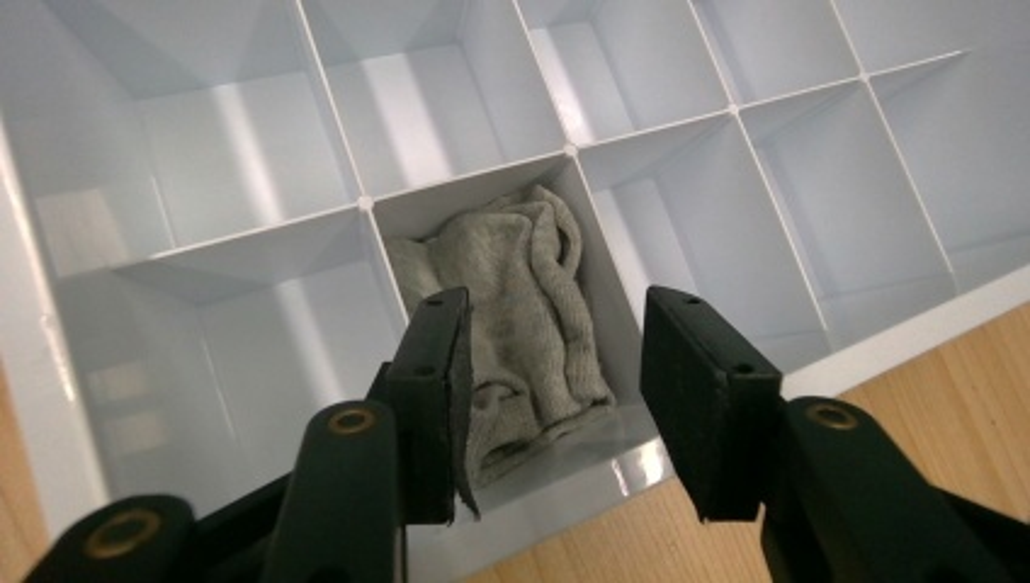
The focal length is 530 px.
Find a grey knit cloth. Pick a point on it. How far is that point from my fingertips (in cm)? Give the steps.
Where the fingertips would meet: pixel (555, 322), depth ≈ 11.2 cm
Grey knit cloth: pixel (506, 248), depth ≈ 15.6 cm
Ahead = object depth - fingertip depth = 15.6 - 11.2 = 4.4 cm
Right of the fingertips ≈ -1.1 cm
Down from the fingertips ≈ -1.9 cm
Total distance = √(ahead² + right² + down²) = √(4.4² + (-1.1)² + (-1.9)²) = 4.9 cm
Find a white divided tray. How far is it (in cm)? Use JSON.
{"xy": [778, 144], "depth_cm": 22.6}
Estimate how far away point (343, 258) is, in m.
0.172
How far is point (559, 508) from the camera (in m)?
0.106
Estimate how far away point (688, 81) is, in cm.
18.7
